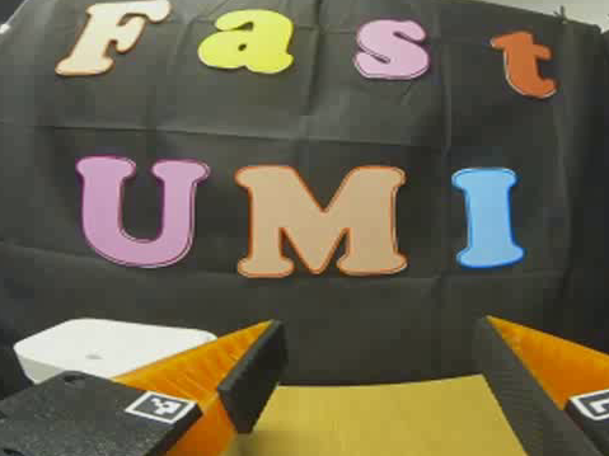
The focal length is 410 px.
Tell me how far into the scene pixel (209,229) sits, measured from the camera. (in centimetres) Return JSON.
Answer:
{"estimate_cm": 83}
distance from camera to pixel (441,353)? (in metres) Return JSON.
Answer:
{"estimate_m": 0.83}
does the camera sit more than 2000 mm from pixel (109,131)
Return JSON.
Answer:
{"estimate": false}
